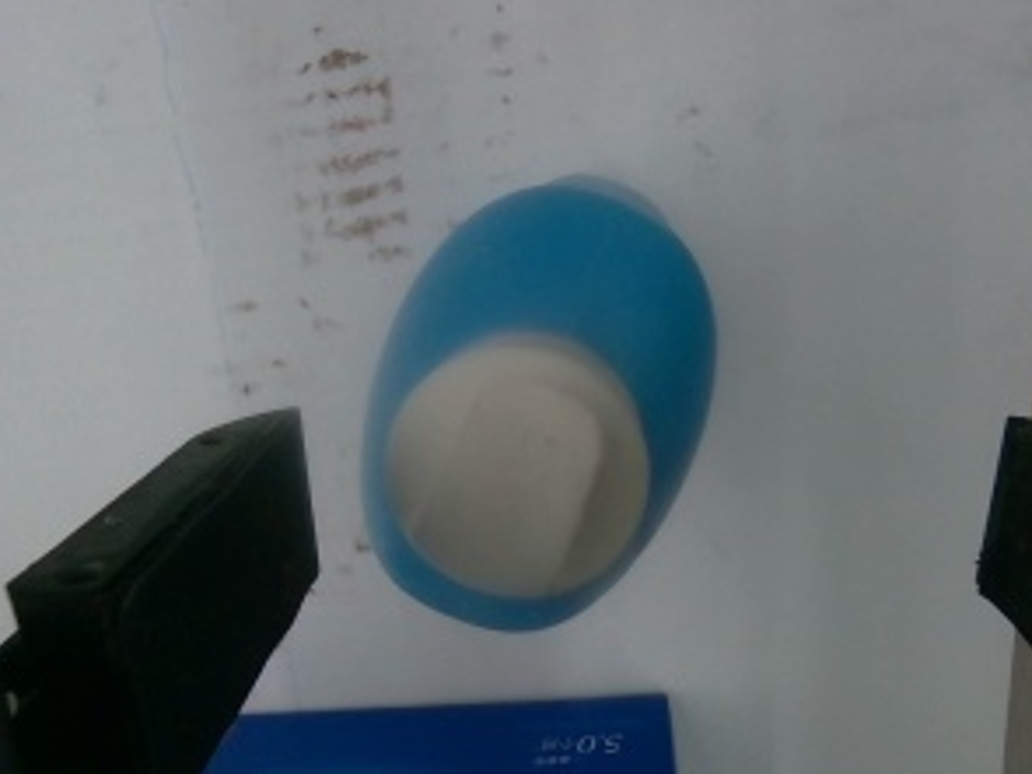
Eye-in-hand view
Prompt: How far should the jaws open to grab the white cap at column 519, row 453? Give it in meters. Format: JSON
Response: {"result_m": 0.03}

